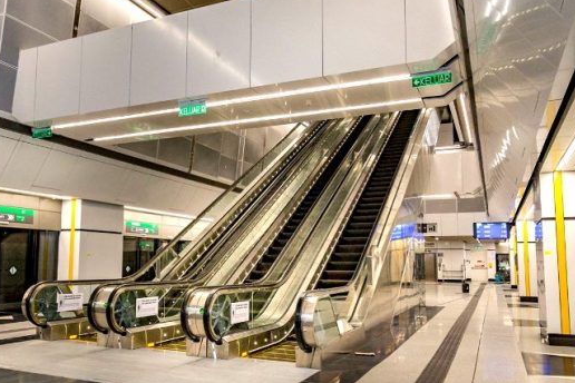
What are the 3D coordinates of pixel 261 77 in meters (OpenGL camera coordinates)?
(-0.43, 1.73, -7.90)

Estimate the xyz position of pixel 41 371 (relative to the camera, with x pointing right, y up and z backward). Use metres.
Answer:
(-2.96, -2.17, -5.84)

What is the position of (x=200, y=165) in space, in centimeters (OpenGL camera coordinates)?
(-268, 77, -1532)

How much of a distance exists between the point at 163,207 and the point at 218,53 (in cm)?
750

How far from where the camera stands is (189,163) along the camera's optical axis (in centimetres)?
1485

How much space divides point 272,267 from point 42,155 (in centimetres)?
552

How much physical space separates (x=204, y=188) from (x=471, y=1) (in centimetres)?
1172

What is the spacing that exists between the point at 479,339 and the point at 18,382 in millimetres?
7739

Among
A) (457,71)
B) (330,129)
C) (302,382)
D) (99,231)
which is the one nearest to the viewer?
(302,382)

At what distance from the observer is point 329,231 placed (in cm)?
1029

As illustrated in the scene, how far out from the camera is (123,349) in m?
7.59

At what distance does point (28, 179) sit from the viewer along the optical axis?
10.8m

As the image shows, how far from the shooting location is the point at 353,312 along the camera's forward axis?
8.02m

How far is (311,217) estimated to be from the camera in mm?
11409

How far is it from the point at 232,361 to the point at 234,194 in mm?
6255

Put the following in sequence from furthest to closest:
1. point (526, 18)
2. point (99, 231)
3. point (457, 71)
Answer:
point (99, 231), point (457, 71), point (526, 18)

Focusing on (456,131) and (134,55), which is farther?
(456,131)

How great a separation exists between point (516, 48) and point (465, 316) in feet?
32.0

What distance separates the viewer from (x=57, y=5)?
11062 millimetres

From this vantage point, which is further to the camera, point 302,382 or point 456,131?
point 456,131

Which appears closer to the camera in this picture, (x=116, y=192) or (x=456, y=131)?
(x=116, y=192)

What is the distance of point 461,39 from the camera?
699cm

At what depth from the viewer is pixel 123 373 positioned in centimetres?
588
